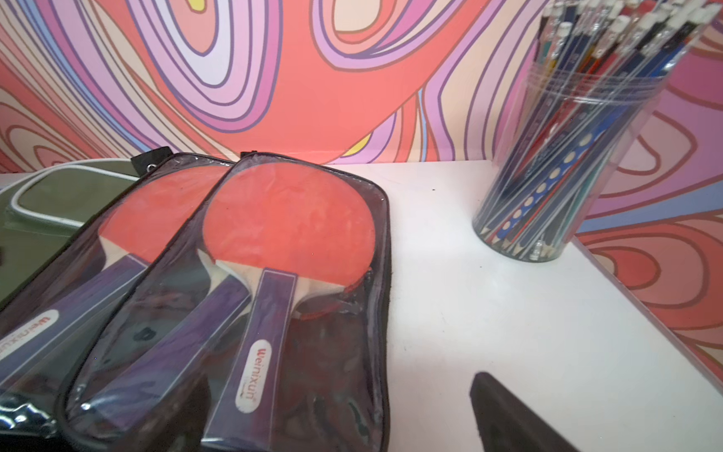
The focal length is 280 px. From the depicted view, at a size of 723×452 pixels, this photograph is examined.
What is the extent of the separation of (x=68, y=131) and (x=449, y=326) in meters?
0.559

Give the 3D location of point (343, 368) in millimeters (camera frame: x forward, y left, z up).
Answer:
(166, 12, -80)

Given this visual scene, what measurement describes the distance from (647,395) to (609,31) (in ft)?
0.708

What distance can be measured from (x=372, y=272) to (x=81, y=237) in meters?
0.230

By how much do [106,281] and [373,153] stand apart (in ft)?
1.192

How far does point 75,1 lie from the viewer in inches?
11.97

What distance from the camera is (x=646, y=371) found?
0.212m

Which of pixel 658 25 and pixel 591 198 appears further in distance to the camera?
pixel 591 198

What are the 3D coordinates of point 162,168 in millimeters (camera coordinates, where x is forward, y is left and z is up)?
(287, 217, 58)

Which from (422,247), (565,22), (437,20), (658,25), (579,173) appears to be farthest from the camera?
(437,20)

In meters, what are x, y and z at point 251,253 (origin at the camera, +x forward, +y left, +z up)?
(0.208, 0.085, -0.020)

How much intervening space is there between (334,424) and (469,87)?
0.418 m

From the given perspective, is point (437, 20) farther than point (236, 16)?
Yes

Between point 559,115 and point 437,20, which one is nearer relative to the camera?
point 559,115

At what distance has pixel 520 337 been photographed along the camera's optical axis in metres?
0.224

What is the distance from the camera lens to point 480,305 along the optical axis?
244mm

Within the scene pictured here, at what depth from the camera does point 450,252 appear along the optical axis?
11.37 inches

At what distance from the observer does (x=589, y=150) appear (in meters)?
0.223

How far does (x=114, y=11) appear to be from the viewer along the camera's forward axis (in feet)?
1.031

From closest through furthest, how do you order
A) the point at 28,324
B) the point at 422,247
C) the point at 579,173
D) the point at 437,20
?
the point at 28,324, the point at 579,173, the point at 422,247, the point at 437,20

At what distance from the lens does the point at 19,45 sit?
317 mm

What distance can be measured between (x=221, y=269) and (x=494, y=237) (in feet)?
0.826

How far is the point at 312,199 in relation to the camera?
272mm
